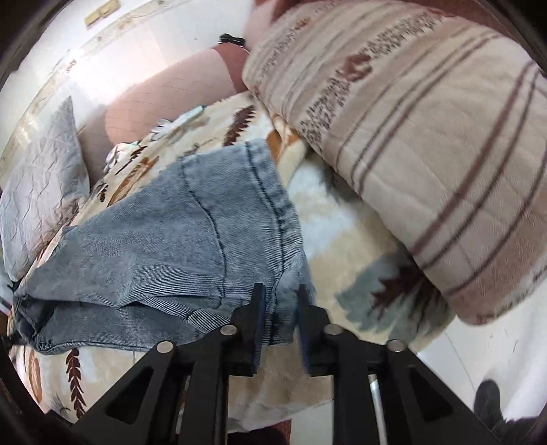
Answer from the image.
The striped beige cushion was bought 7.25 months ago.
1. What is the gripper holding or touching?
The gripper appears to be touching the edge of the dark blue-grey pants.
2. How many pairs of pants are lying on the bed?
There is one pair of pants on the bed.
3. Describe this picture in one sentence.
A pair of dark blue-grey pants lies on a bed with a leaf-print cover, among several pillows, with a dark gripper in front.
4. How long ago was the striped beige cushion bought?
The striped beige cushion was bought 7.25 months ago.
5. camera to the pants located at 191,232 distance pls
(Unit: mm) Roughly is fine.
Close to 188mm.
